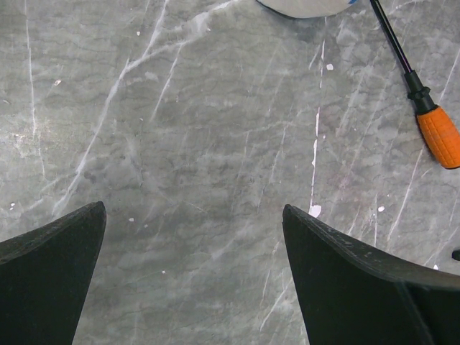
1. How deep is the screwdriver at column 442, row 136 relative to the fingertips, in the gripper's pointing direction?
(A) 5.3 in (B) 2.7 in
A
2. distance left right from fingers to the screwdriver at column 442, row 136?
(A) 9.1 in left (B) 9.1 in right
B
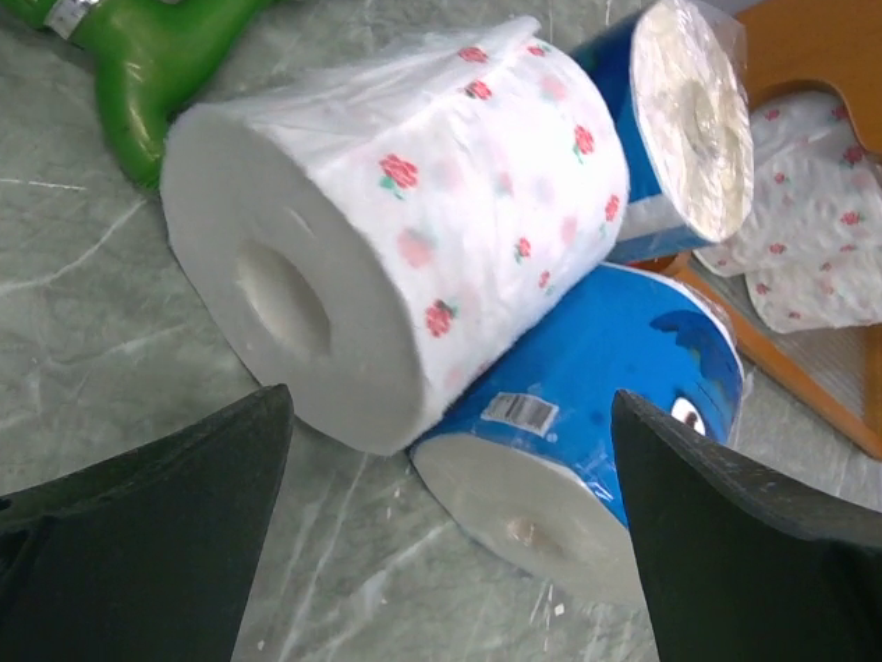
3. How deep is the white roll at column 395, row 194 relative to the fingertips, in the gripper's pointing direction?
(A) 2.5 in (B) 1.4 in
B
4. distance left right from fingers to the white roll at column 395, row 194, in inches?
0.5 in left
